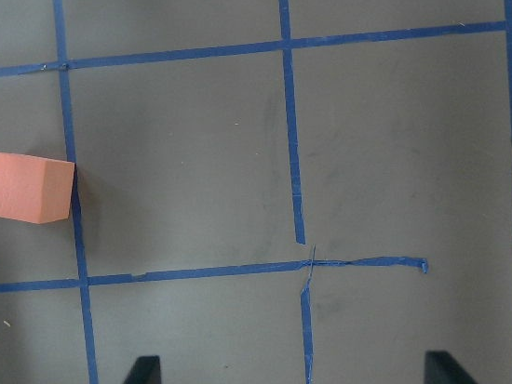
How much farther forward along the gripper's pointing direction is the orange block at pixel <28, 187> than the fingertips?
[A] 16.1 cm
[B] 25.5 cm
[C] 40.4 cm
B
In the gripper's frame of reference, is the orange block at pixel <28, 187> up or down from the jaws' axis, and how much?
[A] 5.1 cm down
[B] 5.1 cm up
B
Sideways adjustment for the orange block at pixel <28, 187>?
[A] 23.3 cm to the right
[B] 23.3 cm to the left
B
